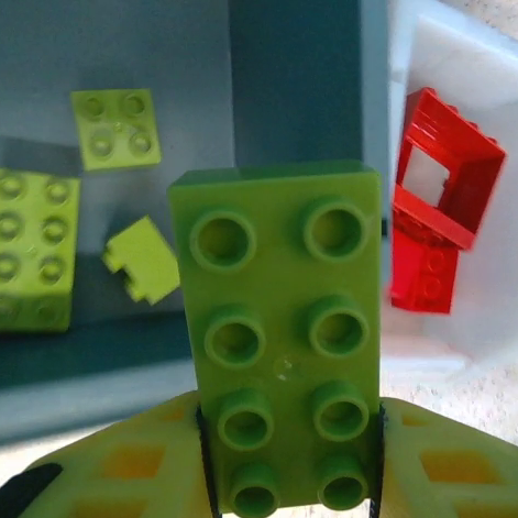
<question>If the camera image is displayed rotated a half-turn, which side, left or right, would the lime green lego located at (26,280) be on relative to the lime green brick located at (117,127)?</question>
<answer>right</answer>
<question>If this photo were mirrored left to right, would the lime green lego located at (26,280) end up on the right half?</question>
<answer>yes</answer>
<question>After a quarter turn to the right, which edge would the lime green brick located at (117,127) be closer to, the top or bottom?</question>
<answer>top</answer>
